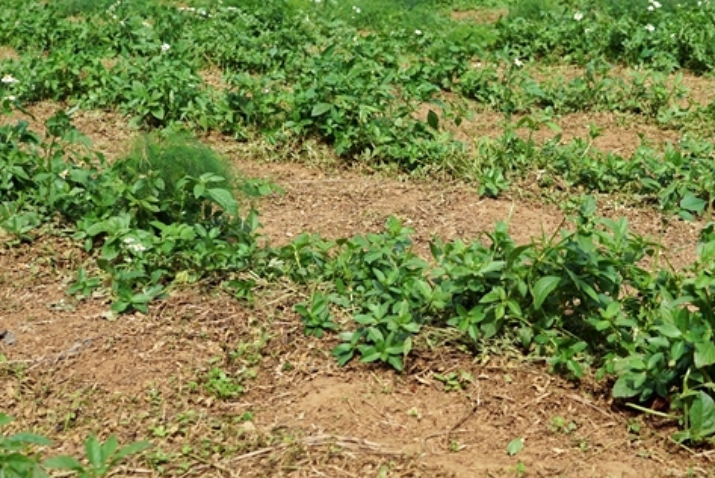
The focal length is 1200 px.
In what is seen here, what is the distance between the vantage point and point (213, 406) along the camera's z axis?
317 centimetres

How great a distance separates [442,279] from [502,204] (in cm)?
125

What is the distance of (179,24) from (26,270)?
4434mm

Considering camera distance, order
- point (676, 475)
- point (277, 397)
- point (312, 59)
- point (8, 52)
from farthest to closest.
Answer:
point (8, 52)
point (312, 59)
point (277, 397)
point (676, 475)

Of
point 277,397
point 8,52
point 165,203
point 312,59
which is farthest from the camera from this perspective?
point 8,52

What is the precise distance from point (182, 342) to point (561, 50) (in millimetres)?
4263

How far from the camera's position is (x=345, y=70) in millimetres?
6068

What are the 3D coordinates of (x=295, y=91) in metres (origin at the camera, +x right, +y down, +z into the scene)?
(-0.29, -0.71, 5.90)

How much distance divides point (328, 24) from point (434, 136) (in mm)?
2910

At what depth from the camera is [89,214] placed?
4.26 m

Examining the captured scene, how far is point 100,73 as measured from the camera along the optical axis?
6.67 metres

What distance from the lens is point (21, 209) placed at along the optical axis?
457cm

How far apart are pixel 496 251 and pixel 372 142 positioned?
2.10 m

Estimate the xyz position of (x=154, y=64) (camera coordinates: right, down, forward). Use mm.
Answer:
(-1103, -957, 6760)

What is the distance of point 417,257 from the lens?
144 inches

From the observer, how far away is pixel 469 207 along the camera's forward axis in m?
4.59

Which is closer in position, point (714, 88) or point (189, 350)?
point (189, 350)

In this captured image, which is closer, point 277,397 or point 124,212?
point 277,397

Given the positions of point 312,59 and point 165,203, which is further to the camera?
point 312,59

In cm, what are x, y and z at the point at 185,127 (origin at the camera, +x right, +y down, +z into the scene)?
(-82, -53, 588)

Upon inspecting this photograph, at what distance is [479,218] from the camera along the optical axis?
444 centimetres

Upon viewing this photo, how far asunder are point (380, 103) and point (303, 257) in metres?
1.92

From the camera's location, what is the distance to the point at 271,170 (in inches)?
209
